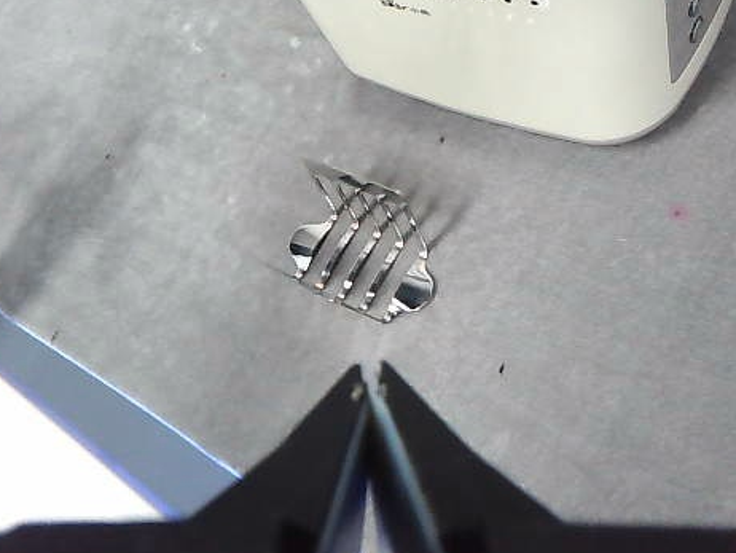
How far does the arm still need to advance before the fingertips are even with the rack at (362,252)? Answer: Approximately 33.9 cm
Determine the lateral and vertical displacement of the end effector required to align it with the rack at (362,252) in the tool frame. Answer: Left: 0.6 cm; down: 10.7 cm
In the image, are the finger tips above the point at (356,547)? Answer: Yes
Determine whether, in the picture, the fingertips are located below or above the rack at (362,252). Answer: Below
